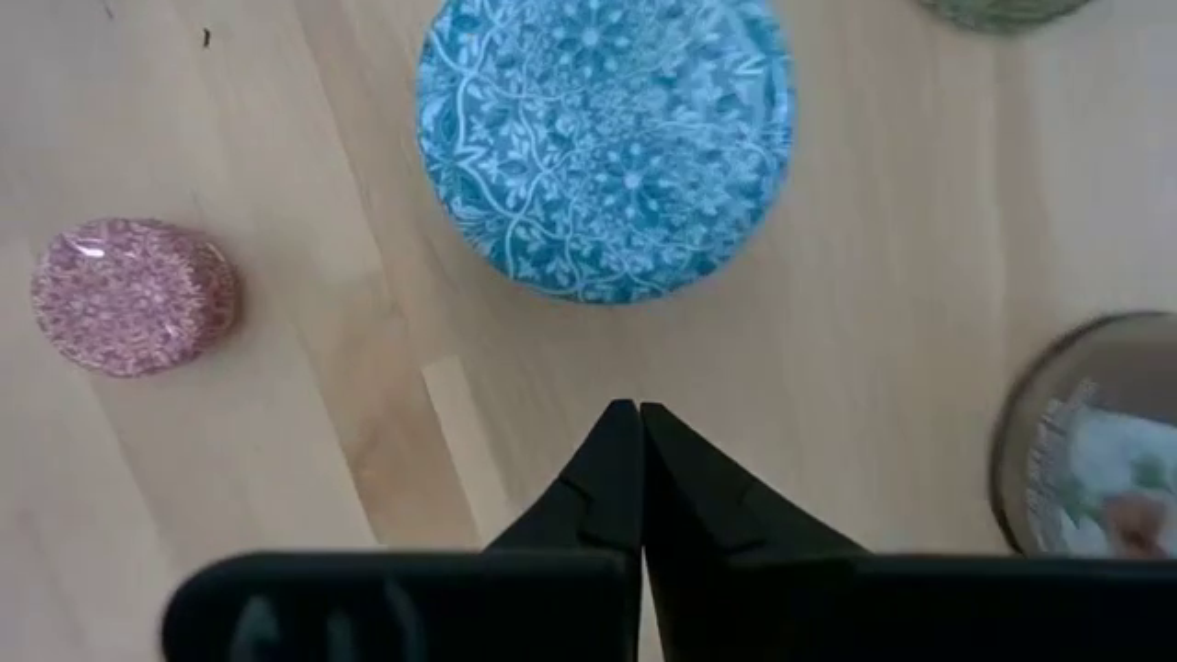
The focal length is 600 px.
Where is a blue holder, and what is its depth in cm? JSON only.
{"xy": [604, 142], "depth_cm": 8.5}
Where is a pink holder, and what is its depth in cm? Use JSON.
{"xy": [135, 296], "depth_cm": 22.7}
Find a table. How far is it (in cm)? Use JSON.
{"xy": [368, 458], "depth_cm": 28.3}
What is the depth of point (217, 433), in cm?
27.5
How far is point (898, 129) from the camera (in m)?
0.139
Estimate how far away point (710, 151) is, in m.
0.087
